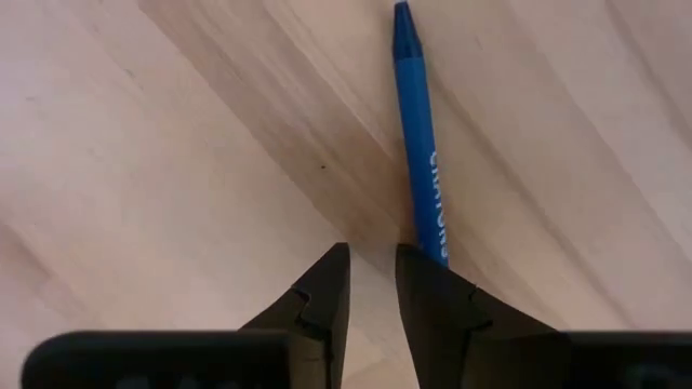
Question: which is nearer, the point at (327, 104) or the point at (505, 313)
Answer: The point at (505, 313)

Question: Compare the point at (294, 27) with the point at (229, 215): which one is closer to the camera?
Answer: The point at (294, 27)

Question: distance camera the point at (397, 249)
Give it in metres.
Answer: 0.107 m

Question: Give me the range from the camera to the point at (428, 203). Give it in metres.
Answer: 0.098 m

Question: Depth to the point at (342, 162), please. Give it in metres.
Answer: 0.104 m

